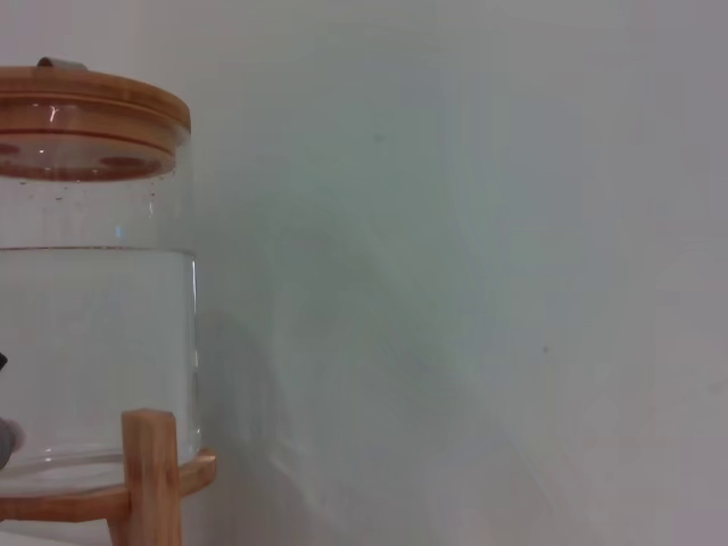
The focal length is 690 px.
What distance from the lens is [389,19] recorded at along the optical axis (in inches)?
18.44

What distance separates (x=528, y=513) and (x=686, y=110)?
0.259 meters

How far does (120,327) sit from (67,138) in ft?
0.338

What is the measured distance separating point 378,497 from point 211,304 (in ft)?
0.638

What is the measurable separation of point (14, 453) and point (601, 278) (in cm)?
34.0

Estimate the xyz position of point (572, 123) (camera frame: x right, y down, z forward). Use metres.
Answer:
(0.121, -0.092, 0.419)

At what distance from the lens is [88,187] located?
1.235ft

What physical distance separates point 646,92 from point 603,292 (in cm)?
11.8

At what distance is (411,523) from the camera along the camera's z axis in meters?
0.473

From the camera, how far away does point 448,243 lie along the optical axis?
1.485 feet

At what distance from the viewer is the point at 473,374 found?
0.449m

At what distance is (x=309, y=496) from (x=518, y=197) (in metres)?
0.264

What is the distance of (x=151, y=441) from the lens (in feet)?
1.155

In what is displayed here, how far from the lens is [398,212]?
0.467 metres

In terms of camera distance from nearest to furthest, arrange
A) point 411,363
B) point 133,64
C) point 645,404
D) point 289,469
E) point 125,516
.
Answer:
point 125,516, point 645,404, point 411,363, point 289,469, point 133,64

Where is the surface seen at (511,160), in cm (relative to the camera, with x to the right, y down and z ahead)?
(8.7, -7.3, 43.4)

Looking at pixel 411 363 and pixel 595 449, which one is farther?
pixel 411 363

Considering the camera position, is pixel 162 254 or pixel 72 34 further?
pixel 72 34

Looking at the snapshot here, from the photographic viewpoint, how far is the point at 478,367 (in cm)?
44.7

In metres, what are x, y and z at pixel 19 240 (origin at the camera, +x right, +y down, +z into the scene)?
(-0.184, -0.019, 0.364)

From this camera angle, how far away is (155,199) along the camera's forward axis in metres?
0.401

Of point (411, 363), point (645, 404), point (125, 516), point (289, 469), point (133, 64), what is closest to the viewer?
point (125, 516)

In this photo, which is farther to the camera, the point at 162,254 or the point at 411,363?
the point at 411,363
